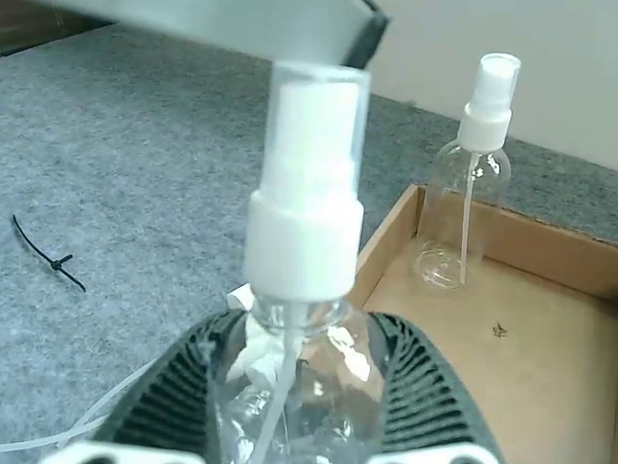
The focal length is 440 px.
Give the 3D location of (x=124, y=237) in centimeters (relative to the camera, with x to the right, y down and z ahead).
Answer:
(-13.0, 0.4, 31.9)

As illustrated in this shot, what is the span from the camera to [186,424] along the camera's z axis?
0.085 metres

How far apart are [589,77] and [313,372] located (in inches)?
15.10

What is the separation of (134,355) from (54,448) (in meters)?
0.055

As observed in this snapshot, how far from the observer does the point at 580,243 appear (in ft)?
0.865

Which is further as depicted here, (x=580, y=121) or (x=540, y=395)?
(x=580, y=121)

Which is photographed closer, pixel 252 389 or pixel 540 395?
pixel 252 389

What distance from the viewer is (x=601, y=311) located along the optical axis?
268 millimetres

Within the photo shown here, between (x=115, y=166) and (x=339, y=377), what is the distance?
346 millimetres

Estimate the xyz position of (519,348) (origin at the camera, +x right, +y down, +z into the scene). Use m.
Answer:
(0.119, 0.066, 0.250)

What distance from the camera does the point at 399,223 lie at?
0.284 meters

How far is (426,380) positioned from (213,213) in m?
0.271

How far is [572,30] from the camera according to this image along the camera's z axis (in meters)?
0.350

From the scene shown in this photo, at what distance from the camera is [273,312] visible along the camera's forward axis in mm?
86

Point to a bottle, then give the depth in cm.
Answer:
(293, 401), 9.5 cm

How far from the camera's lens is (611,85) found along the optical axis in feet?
1.159

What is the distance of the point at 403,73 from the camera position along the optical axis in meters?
0.459

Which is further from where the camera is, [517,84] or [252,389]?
[517,84]
